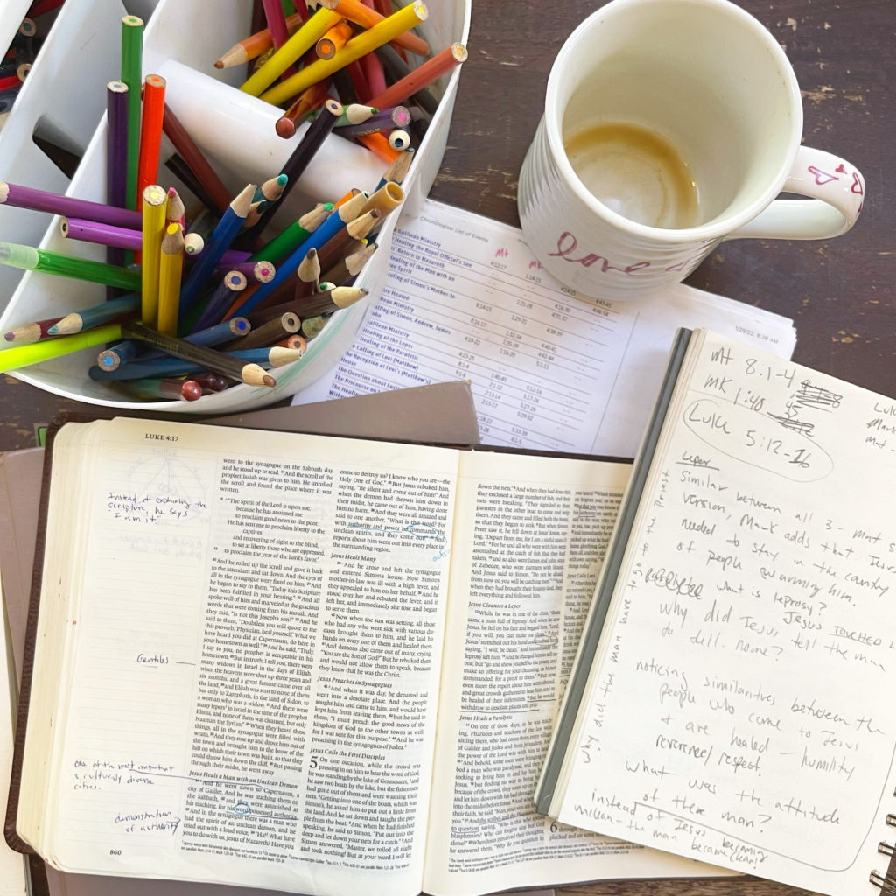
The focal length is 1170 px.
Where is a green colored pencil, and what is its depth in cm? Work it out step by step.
Pixel: (134, 92)
Opposite edges: (132, 15), (134, 207)
Size in the image = √((134 − 132)² + (207 − 15)²) = 192 px
Physical size ≈ 6.3 cm
Distance from the camera = focal length × physical size ÷ size in the image = 1170 × 6.3 ÷ 192 = 38.4 cm
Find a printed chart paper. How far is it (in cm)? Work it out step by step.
Pixel: (526, 336)
Opposite edges: (368, 314), (787, 358)
Size in the image = √((787 − 368)² + (358 − 314)²) = 421 px
Physical size ≈ 18.8 cm
Distance from the camera = focal length × physical size ÷ size in the image = 1170 × 18.8 ÷ 421 = 52.2 cm
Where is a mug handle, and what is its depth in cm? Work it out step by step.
Pixel: (815, 211)
Opposite edges: (724, 237), (858, 171)
Size in the image = √((858 − 724)² + (237 − 171)²) = 149 px
Physical size ≈ 5.6 cm
Distance from the camera = focal length × physical size ÷ size in the image = 1170 × 5.6 ÷ 149 = 44.0 cm
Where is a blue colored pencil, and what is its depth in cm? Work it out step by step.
Pixel: (190, 366)
Opposite edges: (89, 374), (301, 353)
Size in the image = √((301 − 89)² + (374 − 353)²) = 213 px
Physical size ≈ 7.9 cm
Distance from the camera = focal length × physical size ÷ size in the image = 1170 × 7.9 ÷ 213 = 43.4 cm
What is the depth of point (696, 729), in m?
0.502
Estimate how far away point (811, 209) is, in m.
0.457
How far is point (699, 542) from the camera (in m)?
0.498
